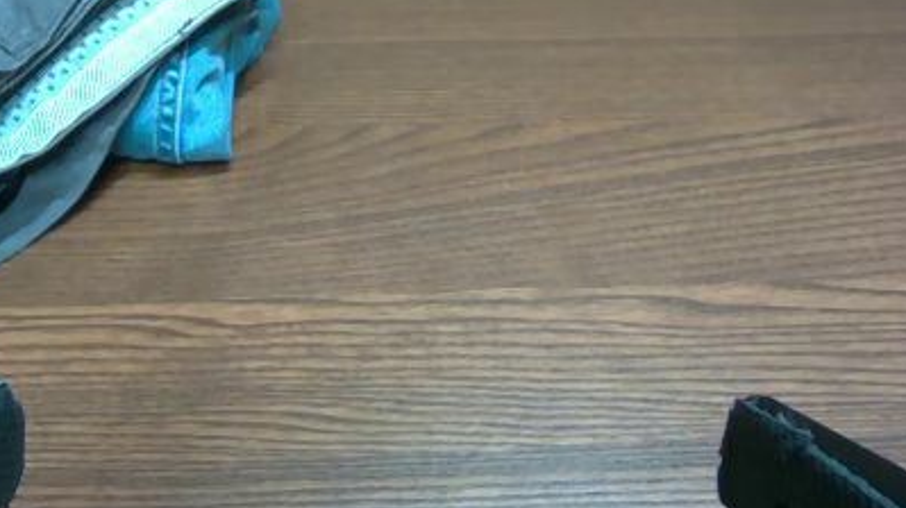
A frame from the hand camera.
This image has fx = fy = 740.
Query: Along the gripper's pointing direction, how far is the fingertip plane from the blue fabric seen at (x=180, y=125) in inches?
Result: 10.3 inches.
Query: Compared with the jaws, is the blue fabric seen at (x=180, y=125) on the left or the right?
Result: Left.
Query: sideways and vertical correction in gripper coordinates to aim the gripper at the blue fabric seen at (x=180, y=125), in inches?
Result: Left 3.8 inches, down 2.8 inches.
